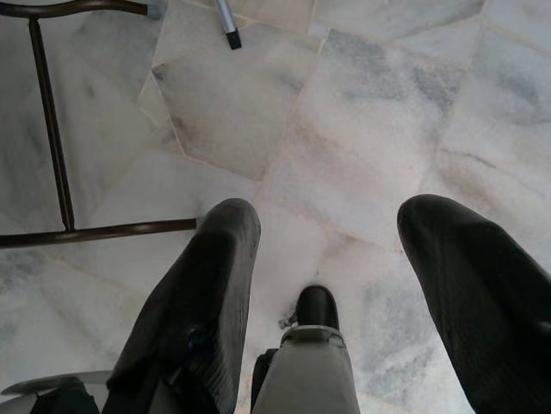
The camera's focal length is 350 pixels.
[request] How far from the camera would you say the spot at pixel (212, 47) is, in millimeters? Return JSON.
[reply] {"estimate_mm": 674}
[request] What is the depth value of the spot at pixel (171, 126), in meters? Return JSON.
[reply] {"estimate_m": 0.670}
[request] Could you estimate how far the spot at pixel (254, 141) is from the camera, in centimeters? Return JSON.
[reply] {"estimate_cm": 65.1}
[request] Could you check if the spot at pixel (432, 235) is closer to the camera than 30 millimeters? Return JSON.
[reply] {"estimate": false}
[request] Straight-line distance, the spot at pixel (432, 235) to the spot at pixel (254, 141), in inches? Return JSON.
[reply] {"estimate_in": 23.1}
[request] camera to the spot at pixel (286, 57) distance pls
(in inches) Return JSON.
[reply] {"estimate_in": 25.8}
